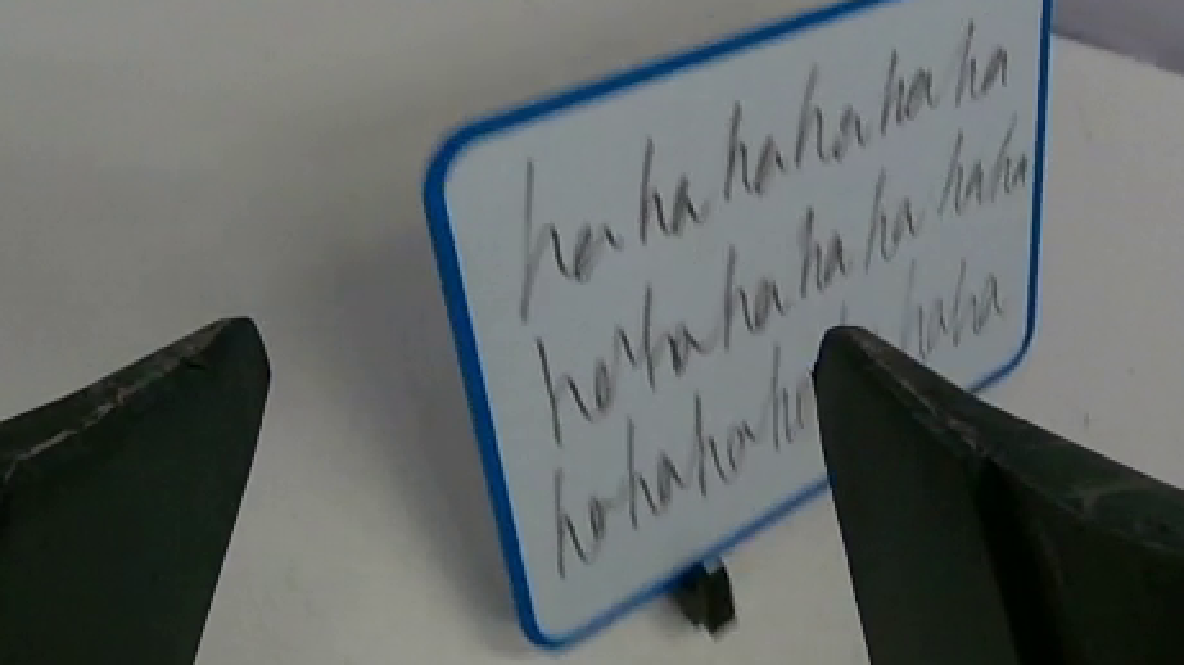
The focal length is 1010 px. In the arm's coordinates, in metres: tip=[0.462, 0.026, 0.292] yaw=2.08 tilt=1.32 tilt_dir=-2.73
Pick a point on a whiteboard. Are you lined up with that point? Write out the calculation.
Whiteboard: at (656, 234)
Going straight down, the gripper lands at: (309, 551)
Offset right in the image ≈ 0.092 m
Offset up in the image ≈ 0.095 m
Image right, in the arm's axes = (cos(yaw), sin(yaw)) = (cos(2.08), sin(2.08)) = (-0.487, 0.873)
Image up, in the arm's axes = (-sin(yaw), cos(yaw)) = (-0.873, -0.487)
Move = offset right · image right + offset up · image up = 0.092 · (-0.487, 0.873) + 0.095 · (-0.873, -0.487) = (-0.128, 0.034) m
Target = tip + move = (0.462, 0.026) + (-0.128, 0.034) = (0.334, 0.060) m
Distance to move = √((-0.128)² + 0.034²) = 0.132 m
Lined up (within 0.02 m)? 0.132 ≥ 0.02, so no
